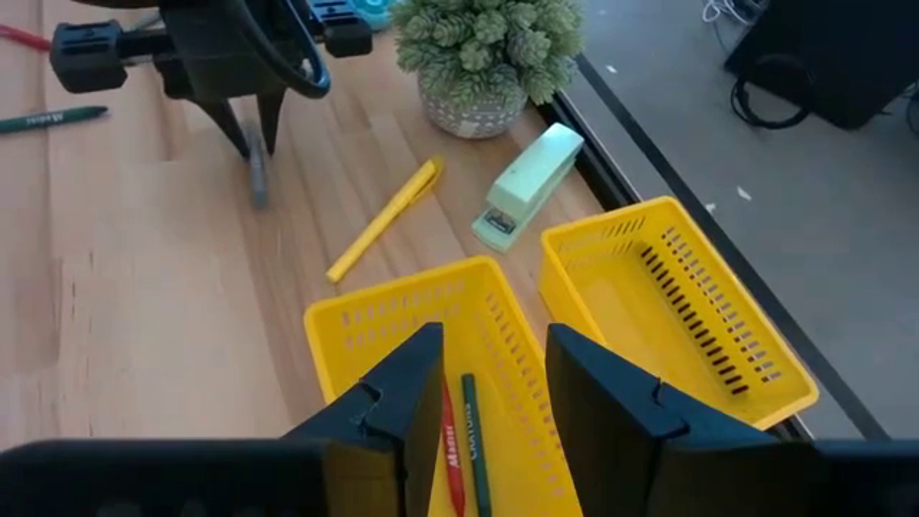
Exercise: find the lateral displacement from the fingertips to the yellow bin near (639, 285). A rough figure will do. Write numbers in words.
Right by one hundred twenty-six millimetres
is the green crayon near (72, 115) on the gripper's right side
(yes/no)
No
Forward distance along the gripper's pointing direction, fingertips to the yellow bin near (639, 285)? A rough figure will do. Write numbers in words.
Two hundred twenty-seven millimetres
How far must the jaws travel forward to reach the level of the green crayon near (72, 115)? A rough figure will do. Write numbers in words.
Two hundred sixty-six millimetres
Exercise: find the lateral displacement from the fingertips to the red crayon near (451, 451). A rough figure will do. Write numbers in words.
Left by fourteen millimetres
